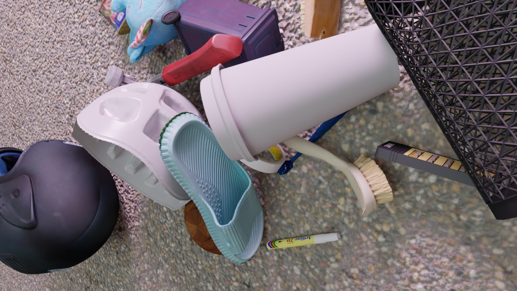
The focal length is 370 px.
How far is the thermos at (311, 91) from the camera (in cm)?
46.5
